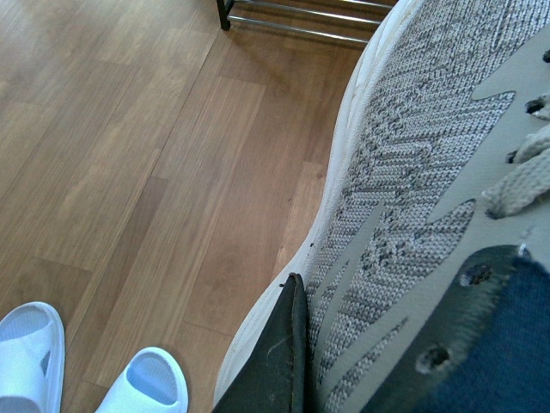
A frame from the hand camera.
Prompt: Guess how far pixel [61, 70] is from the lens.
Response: About 72.0 cm.

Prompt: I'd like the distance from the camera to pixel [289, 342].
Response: Pixel [289, 342] sits about 7.1 cm away.

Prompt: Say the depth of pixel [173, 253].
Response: I'd say 55.2 cm.

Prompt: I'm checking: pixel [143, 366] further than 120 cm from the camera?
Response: Nope.

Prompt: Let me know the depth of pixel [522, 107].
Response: Its depth is about 7.1 cm.

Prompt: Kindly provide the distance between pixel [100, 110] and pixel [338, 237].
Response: Looks like 71.4 cm.

